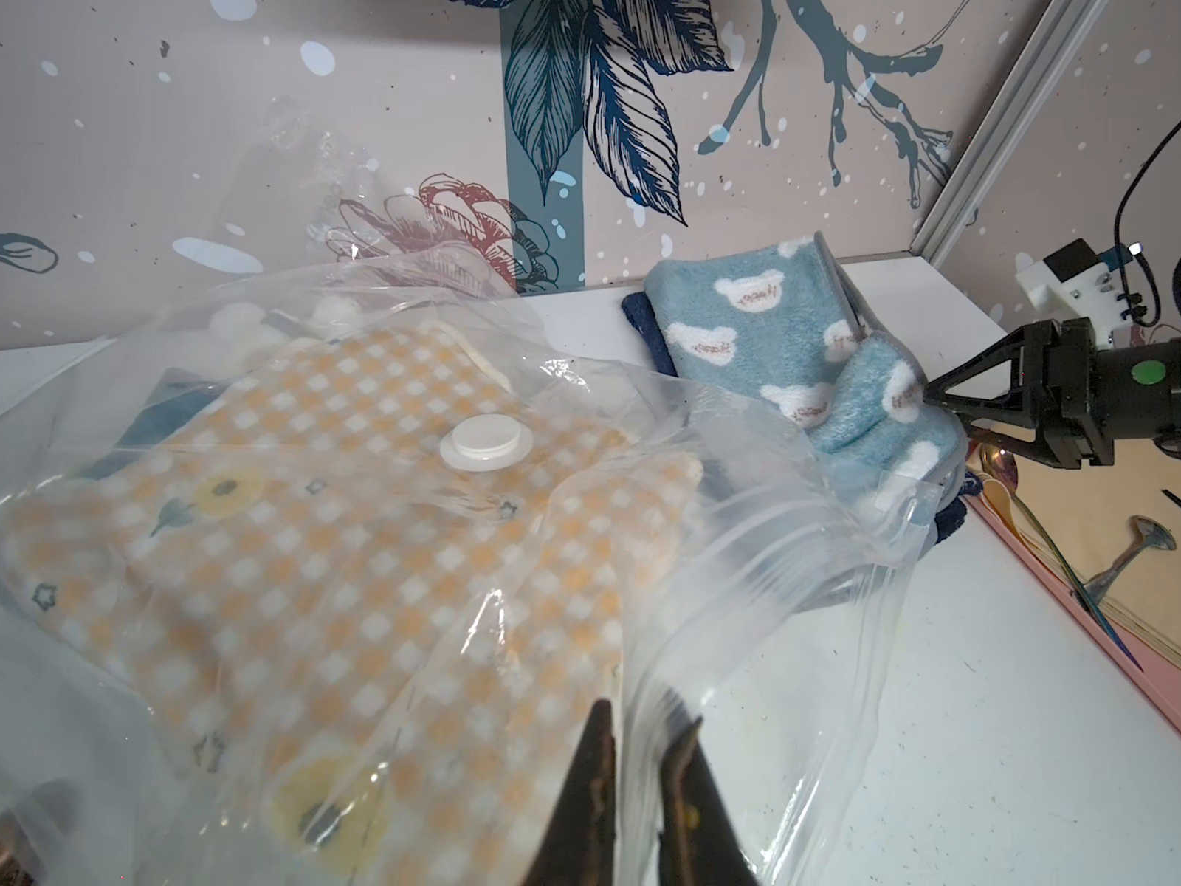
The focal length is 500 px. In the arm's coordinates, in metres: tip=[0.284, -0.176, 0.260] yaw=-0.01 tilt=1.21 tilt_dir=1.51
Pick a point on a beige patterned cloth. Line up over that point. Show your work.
Beige patterned cloth: pixel (351, 610)
Spot straight below the gripper: (566, 844)
Gap right in the picture ≈ -0.122 m
Gap up in the picture ≈ 0.081 m
Picture right, in the arm's axes = (cos(yaw), sin(yaw)) = (cos(-0.01), sin(-0.01)) = (1.000, -0.010)
Picture up, in the arm's axes = (-sin(yaw), cos(yaw)) = (0.010, 1.000)
Move = gap right · picture right + gap up · picture up = -0.122 · (1.000, -0.010) + 0.081 · (0.010, 1.000) = (-0.121, 0.082) m
Target = tip + move = (0.284, -0.176) + (-0.121, 0.082) = (0.163, -0.094) m
Distance to move = √((-0.121)² + 0.082²) = 0.146 m
Lined up before the move (within 0.02 m)? 0.146 ≥ 0.02, so no
